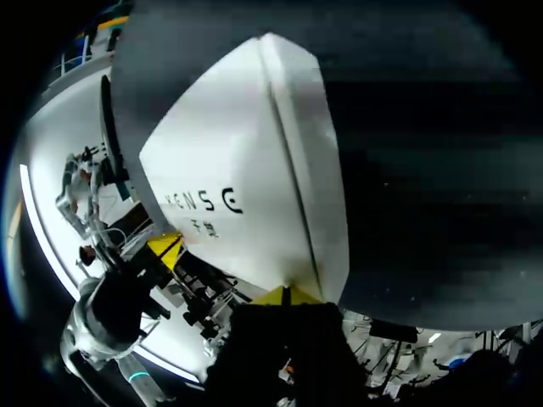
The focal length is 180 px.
What is the depth separation between the spot at pixel 316,253 and the spot at pixel 203,322, the farther of the two? Tell me briefly.
108.8 in.
Not the pixel distance, the real one: how far is the spot at pixel 222,189 from the spot at pixel 316,253? Tell me briefly.
It's about 2.2 in.
how far away is the spot at pixel 222,189 from the camera in this shot
Tell me briefly.
3.4 in, roughly.
Figure out whether the spot at pixel 378,140 or the spot at pixel 364,287 is nearer the camera. Tell me briefly.
That's the spot at pixel 378,140.
Distance from camera to the spot at pixel 194,334: does it exceed 60 in?
yes
From the viewpoint of this shot, is the spot at pixel 397,313 under 9.2 in away?
yes
